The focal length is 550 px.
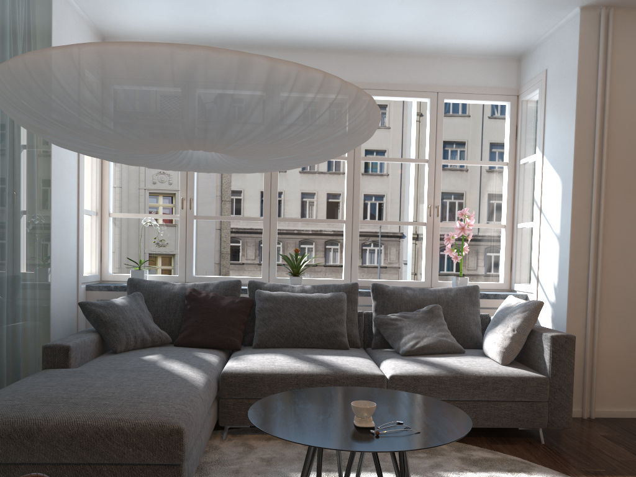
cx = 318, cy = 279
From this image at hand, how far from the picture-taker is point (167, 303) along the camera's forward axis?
3.87m

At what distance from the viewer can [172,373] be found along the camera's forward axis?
9.43 ft

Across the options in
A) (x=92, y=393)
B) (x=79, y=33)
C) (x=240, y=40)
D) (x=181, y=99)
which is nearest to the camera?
(x=181, y=99)

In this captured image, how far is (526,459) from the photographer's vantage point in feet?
9.74

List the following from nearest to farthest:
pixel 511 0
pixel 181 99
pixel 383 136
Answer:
pixel 181 99 → pixel 511 0 → pixel 383 136

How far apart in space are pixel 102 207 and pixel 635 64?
4.08m

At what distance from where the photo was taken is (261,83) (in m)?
1.61

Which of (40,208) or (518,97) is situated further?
(518,97)

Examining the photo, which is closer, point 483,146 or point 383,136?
point 483,146

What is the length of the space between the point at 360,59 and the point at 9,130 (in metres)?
2.77

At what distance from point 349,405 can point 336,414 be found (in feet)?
0.46

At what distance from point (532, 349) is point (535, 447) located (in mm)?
590

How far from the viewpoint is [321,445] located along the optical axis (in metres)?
1.74

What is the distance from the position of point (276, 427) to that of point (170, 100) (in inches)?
44.0

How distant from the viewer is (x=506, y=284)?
15.5 ft

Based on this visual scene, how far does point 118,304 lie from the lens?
11.8 feet

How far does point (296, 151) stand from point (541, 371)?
7.04 feet

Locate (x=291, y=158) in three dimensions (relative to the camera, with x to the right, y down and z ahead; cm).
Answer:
(-10, -48, 218)

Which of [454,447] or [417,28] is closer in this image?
[454,447]

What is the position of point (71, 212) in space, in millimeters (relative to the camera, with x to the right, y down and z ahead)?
(-1744, -478, 3880)

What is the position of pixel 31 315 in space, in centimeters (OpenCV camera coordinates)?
(-173, 22, 331)

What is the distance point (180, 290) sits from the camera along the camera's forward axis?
394cm

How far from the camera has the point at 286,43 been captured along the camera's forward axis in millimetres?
4443
